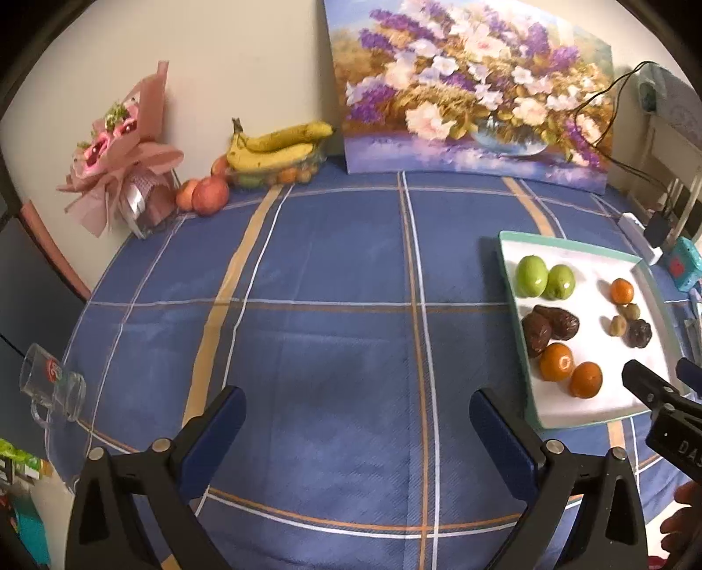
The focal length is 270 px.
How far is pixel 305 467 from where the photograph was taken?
0.623 ft

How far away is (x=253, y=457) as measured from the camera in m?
0.196

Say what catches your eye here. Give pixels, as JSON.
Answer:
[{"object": "glass mug", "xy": [53, 386]}, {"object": "pink bouquet", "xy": [119, 154]}]

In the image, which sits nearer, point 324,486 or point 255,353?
point 324,486

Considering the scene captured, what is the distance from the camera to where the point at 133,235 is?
0.471m

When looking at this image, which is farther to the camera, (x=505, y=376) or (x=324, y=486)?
(x=505, y=376)

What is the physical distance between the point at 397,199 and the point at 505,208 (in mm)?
170

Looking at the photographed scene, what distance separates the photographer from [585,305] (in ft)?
0.779

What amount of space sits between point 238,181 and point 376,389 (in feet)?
1.461

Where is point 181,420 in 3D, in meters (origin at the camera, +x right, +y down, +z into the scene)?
(-0.178, 0.116, 0.218)

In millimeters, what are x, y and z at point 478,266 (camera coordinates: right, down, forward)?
(144, -49, 289)

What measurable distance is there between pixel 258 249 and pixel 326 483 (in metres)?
0.297

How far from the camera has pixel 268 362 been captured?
250 mm

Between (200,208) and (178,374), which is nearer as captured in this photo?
(178,374)

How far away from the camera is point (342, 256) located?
0.321 m

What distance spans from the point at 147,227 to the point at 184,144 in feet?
0.702

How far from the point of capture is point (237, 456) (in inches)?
7.74

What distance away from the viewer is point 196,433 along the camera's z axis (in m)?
0.070
